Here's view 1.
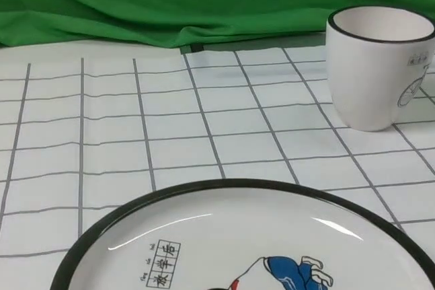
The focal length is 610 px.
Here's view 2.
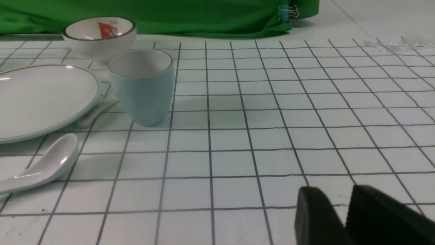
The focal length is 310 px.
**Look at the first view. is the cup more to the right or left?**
Right.

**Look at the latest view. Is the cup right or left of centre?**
Left.

